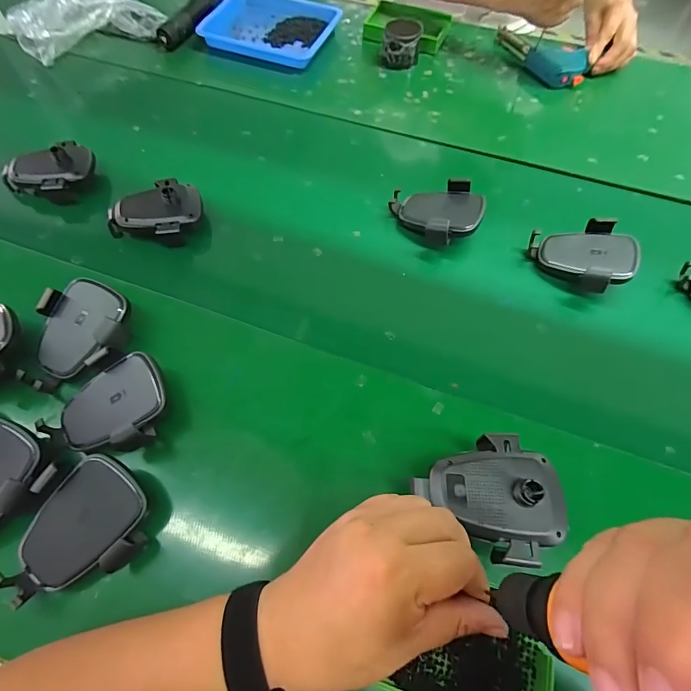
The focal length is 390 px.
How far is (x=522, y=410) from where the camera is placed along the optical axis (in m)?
0.449

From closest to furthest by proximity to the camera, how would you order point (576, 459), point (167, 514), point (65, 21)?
1. point (167, 514)
2. point (576, 459)
3. point (65, 21)

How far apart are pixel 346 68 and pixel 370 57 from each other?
0.054 metres

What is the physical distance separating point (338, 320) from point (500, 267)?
0.220 meters

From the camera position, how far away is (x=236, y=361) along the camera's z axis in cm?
40.3

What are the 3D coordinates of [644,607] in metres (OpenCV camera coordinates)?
(0.086, 0.076, 0.111)

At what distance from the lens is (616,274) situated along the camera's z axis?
0.444 m

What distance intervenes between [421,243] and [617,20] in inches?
20.21

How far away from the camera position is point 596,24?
2.275ft

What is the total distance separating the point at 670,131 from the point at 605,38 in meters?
0.185

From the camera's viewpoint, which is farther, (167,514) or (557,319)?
(557,319)

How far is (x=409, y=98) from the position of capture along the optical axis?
26.05 inches

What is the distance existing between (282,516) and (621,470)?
1.038ft

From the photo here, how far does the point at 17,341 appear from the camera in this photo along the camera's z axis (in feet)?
1.224

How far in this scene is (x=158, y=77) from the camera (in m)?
0.694

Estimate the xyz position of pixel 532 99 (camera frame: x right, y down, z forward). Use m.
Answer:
(0.299, -0.392, 0.665)

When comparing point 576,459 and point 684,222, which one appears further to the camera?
point 684,222

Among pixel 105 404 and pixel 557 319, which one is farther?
pixel 557 319

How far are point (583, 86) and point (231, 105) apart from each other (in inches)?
22.68

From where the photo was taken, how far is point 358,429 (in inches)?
14.95

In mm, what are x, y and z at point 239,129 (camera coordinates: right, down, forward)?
(-164, -328, 613)

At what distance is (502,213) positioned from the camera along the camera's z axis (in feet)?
1.799

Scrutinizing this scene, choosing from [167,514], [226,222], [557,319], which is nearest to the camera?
[167,514]
